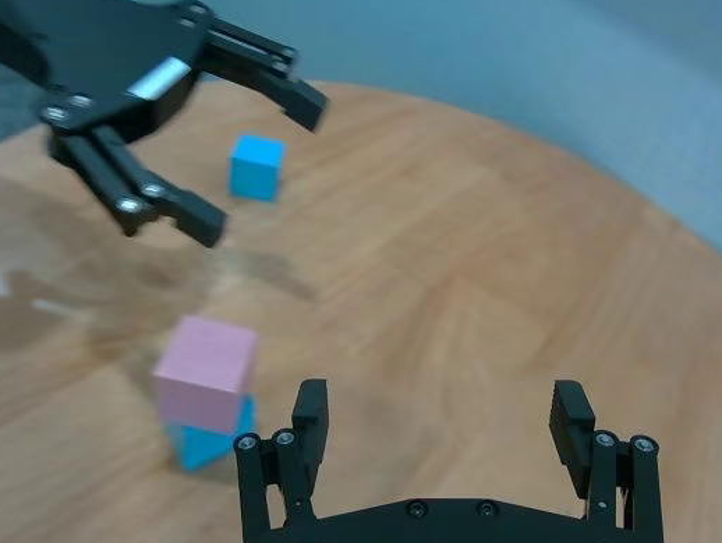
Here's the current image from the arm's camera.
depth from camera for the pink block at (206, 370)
20.1 centimeters

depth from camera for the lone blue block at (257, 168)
35.9 centimeters

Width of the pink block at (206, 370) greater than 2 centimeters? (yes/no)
Yes

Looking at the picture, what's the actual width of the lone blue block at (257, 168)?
3.3 centimeters

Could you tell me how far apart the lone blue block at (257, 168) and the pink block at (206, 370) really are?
18.7 centimeters

